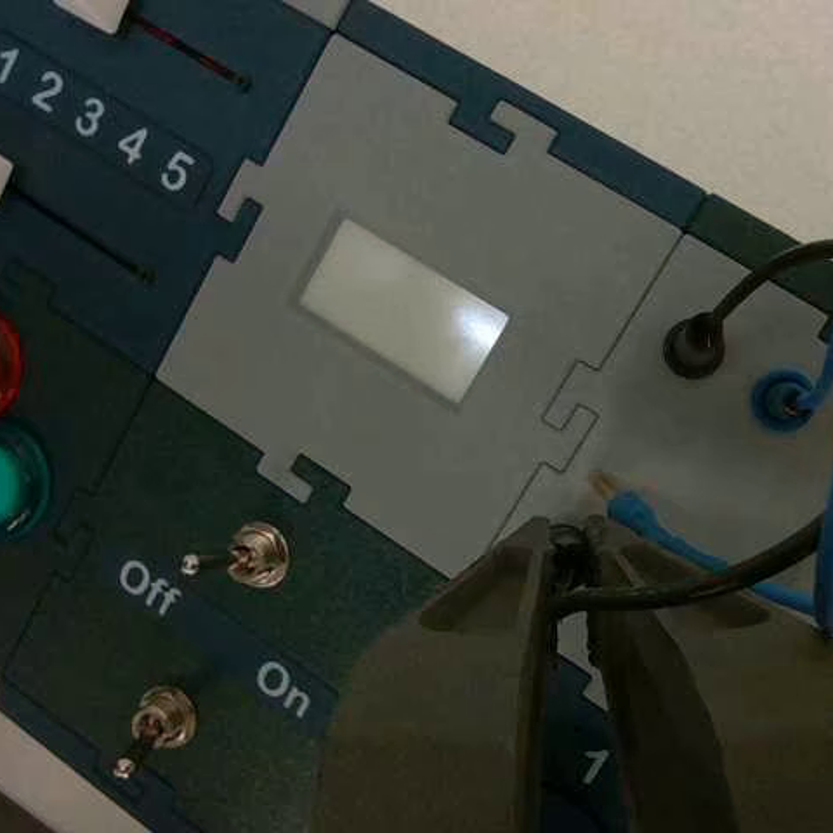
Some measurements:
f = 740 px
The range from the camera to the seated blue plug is 16 cm.
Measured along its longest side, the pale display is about 5 cm.
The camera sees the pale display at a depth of 18 cm.
